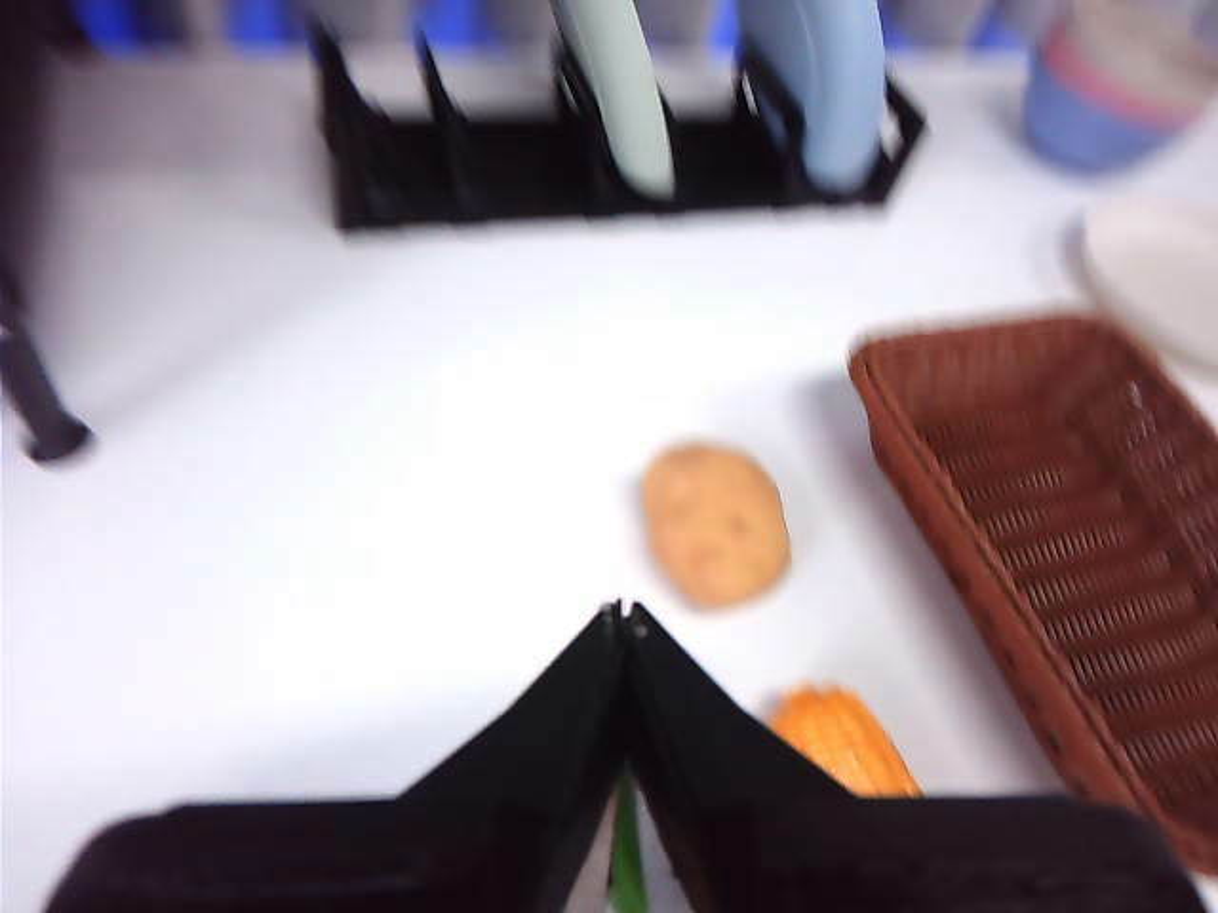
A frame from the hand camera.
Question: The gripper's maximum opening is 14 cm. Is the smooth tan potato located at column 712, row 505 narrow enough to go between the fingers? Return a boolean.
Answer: true

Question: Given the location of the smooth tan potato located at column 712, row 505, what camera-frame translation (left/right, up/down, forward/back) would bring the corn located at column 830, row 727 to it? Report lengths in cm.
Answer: left 4.2 cm / up 8.5 cm / forward 4.7 cm

